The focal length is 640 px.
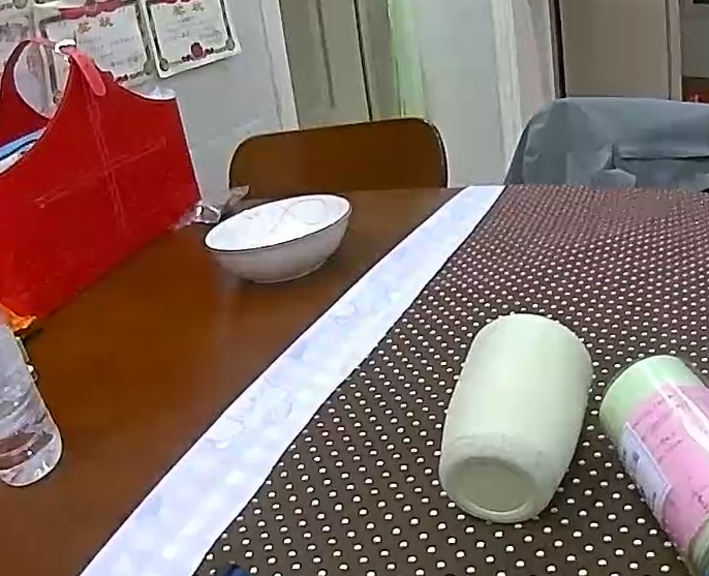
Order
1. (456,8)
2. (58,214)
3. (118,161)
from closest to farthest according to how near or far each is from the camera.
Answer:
(58,214) → (118,161) → (456,8)

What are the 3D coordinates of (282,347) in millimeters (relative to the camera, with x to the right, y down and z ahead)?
(-63, 51, 556)

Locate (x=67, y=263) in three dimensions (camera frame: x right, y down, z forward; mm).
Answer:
(-398, -47, 820)

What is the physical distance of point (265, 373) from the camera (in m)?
0.513

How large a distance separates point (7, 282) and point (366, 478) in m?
0.621

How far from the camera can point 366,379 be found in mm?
482

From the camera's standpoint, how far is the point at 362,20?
233.6cm

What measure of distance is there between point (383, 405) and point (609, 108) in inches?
31.64

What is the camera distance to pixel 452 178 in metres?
2.565

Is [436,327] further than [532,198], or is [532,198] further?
[532,198]

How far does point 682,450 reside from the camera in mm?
261

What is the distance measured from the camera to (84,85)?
0.810 meters

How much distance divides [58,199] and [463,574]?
73.6cm

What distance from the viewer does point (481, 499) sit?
1.013 feet

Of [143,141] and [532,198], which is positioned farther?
[143,141]

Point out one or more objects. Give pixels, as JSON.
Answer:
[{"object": "bowl", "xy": [277, 233]}]

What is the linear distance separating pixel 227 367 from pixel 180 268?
1.023ft

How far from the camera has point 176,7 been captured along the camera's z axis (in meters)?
1.257
